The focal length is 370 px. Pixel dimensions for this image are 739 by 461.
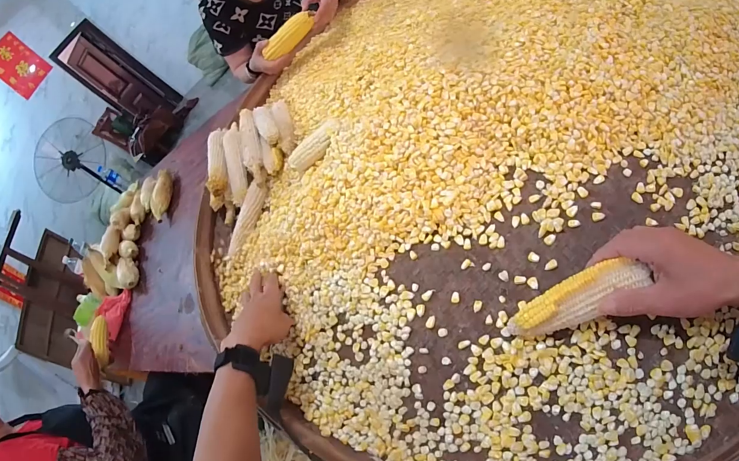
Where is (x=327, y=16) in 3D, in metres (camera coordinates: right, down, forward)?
(-0.105, -0.496, 0.755)

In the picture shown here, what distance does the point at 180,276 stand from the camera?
85.7 cm

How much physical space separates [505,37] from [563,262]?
1.200 feet

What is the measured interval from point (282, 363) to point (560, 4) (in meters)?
0.701

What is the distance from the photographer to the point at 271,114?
2.555ft

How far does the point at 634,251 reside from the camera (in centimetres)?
26.7

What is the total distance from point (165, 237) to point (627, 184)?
1151 mm

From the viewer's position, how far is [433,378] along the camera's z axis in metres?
0.398

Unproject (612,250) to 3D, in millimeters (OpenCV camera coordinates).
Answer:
(223, 20, 288)

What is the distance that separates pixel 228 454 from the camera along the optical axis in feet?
0.926

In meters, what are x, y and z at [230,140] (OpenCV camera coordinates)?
(-0.306, -0.194, 0.755)

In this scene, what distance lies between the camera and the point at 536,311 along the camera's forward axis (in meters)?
0.321

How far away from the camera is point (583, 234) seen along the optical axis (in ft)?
1.182

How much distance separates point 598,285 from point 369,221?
0.313 meters

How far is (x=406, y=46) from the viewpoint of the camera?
60.7 centimetres

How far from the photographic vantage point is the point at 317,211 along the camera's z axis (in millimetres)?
577

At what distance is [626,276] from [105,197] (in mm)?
3566
